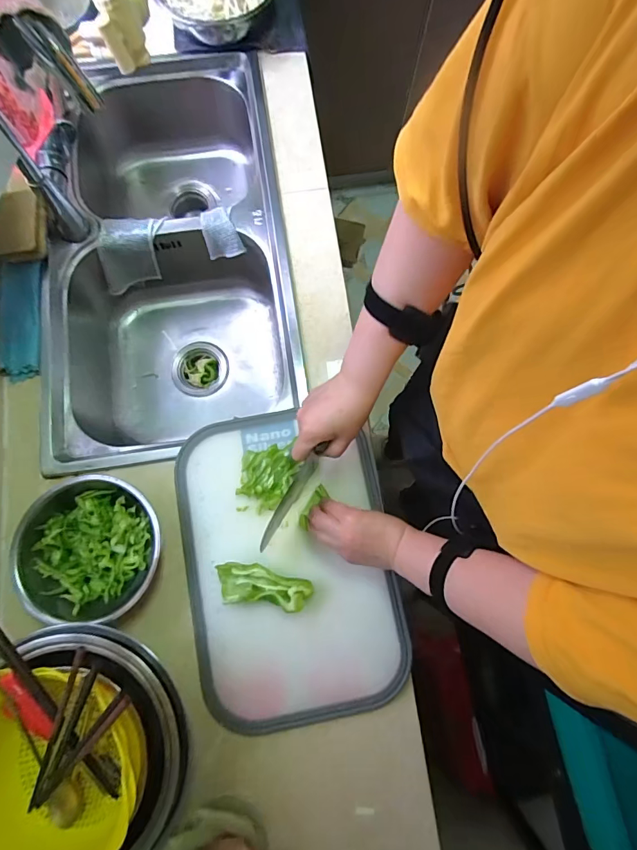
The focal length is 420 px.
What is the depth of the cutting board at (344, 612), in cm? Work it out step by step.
Edge pixels: (262, 414), (315, 723)
True size ≈ 41.8 cm
Size in pixels = √((315 - 262)² + (723 - 414)²) = 314 px
Distance = focal length × true size / size in pixels = 420 × 41.8 / 314 = 55.9 cm
